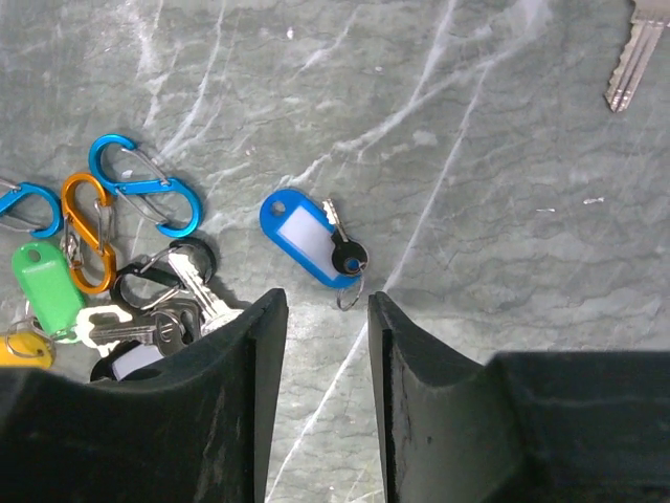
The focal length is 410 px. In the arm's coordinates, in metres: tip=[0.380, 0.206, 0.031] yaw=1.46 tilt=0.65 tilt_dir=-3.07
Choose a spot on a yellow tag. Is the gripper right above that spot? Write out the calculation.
Yellow tag: at (24, 348)
Spot straight below the gripper: (341, 278)
Gap right in the image ~ -0.150 m
Gap up in the image ~ -0.040 m
Image right, in the arm's axes = (cos(yaw), sin(yaw)) = (cos(1.46), sin(1.46)) = (0.111, 0.994)
Image up, in the arm's axes = (-sin(yaw), cos(yaw)) = (-0.994, 0.111)
Move = gap right * image right + gap up * image up = -0.150 * (0.111, 0.994) + (-0.040) * (-0.994, 0.111) = (0.023, -0.154) m
Goal = tip + move = (0.380, 0.206) + (0.023, -0.154) = (0.403, 0.052) m
Distance to move = sqrt(0.023**2 + (-0.154)**2) = 0.156 m
Lined up (within 0.02 m)? 0.156 >= 0.02, so no
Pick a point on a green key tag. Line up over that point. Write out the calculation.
Green key tag: at (38, 262)
Spot straight below the gripper: (341, 278)
Gap right in the image ~ -0.133 m
Gap up in the image ~ 0.003 m
Image right, in the arm's axes = (cos(yaw), sin(yaw)) = (cos(1.46), sin(1.46)) = (0.111, 0.994)
Image up, in the arm's axes = (-sin(yaw), cos(yaw)) = (-0.994, 0.111)
Move = gap right * image right + gap up * image up = -0.133 * (0.111, 0.994) + 0.003 * (-0.994, 0.111) = (-0.018, -0.132) m
Goal = tip + move = (0.380, 0.206) + (-0.018, -0.132) = (0.362, 0.074) m
Distance to move = sqrt((-0.018)**2 + (-0.132)**2) = 0.133 m
Lined up already (within 0.02 m)? 0.133 >= 0.02, so no
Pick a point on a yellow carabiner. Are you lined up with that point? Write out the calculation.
Yellow carabiner: at (73, 219)
Spot straight below the gripper: (341, 278)
Gap right in the image ~ -0.112 m
Gap up in the image ~ 0.023 m
Image right, in the arm's axes = (cos(yaw), sin(yaw)) = (cos(1.46), sin(1.46)) = (0.111, 0.994)
Image up, in the arm's axes = (-sin(yaw), cos(yaw)) = (-0.994, 0.111)
Move = gap right * image right + gap up * image up = -0.112 * (0.111, 0.994) + 0.023 * (-0.994, 0.111) = (-0.035, -0.109) m
Goal = tip + move = (0.380, 0.206) + (-0.035, -0.109) = (0.345, 0.097) m
Distance to move = sqrt((-0.035)**2 + (-0.109)**2) = 0.114 m
Lined up (within 0.02 m)? 0.114 >= 0.02, so no
